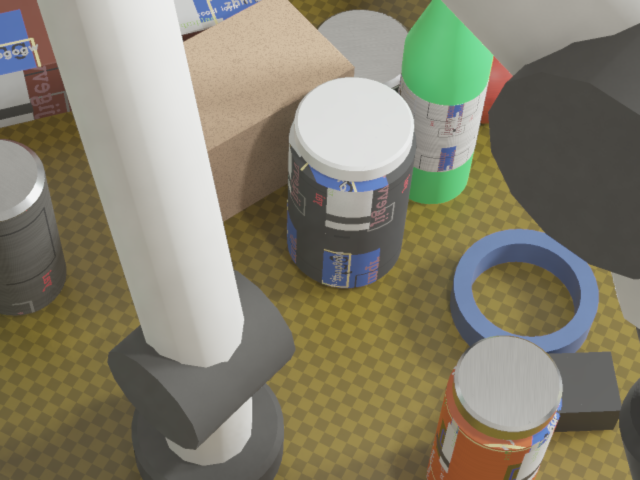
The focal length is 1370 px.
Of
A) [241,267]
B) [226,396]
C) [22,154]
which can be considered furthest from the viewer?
[241,267]

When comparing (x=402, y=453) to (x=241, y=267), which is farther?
(x=241, y=267)

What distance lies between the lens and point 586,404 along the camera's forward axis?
89.3cm

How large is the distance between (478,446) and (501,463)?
0.020 meters

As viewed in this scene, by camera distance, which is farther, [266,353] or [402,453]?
[402,453]

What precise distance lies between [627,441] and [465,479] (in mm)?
349

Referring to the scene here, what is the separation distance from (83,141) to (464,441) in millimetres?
291

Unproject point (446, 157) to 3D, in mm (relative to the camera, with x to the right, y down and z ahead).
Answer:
(89, -58, 966)

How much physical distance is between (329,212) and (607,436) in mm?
239

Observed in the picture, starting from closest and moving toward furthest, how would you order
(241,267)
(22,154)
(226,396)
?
(226,396), (22,154), (241,267)

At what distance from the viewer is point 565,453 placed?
0.904 meters

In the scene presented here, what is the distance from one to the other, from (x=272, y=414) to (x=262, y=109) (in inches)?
8.31

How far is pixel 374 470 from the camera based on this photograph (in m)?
0.893

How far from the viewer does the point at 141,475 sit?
2.877 ft

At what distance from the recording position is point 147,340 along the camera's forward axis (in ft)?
2.480

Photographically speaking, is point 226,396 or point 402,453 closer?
point 226,396

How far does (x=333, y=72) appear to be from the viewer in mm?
958

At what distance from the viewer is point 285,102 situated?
0.942 meters

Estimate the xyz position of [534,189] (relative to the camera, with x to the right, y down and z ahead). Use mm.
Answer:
(66, -15, 418)

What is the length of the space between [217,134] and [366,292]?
155mm

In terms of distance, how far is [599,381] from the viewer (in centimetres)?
90.2

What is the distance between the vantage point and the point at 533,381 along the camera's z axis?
77.2cm

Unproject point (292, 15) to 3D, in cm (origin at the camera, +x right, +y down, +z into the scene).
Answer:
(-2.0, -16.2, 98.7)
